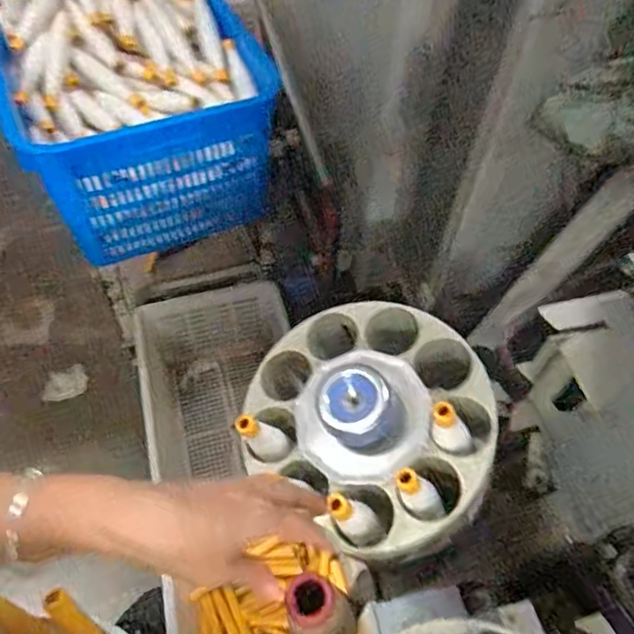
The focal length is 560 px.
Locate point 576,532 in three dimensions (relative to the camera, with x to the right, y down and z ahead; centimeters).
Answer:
(30.7, 25.5, 66.2)

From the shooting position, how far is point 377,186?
1322 millimetres

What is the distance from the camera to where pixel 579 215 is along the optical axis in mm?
785

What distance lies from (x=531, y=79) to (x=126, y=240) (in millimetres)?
687

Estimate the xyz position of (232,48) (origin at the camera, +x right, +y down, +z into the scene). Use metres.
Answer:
(-0.156, -0.492, 1.025)

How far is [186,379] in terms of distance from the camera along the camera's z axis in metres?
1.441

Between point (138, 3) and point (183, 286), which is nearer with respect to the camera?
point (138, 3)

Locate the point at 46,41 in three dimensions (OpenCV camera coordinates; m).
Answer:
(-0.440, -0.448, 0.909)

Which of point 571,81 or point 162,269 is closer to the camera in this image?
point 571,81

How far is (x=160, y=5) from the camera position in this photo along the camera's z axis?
1.082 metres

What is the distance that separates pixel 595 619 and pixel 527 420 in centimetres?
24.4

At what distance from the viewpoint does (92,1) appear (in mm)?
1061

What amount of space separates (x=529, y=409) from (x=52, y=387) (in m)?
1.213

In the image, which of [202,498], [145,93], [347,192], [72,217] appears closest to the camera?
[202,498]

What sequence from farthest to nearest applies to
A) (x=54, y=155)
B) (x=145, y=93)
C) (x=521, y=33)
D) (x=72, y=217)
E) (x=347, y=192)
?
(x=347, y=192) > (x=145, y=93) > (x=72, y=217) > (x=54, y=155) > (x=521, y=33)

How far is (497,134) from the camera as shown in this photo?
797 millimetres

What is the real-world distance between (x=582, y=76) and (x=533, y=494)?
0.528 meters

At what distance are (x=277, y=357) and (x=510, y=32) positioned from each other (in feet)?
1.590

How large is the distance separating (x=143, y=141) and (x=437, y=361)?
0.544m

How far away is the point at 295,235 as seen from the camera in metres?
1.365

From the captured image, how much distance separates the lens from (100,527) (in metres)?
0.305

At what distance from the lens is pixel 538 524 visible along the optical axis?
676mm

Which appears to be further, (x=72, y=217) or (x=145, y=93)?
(x=145, y=93)
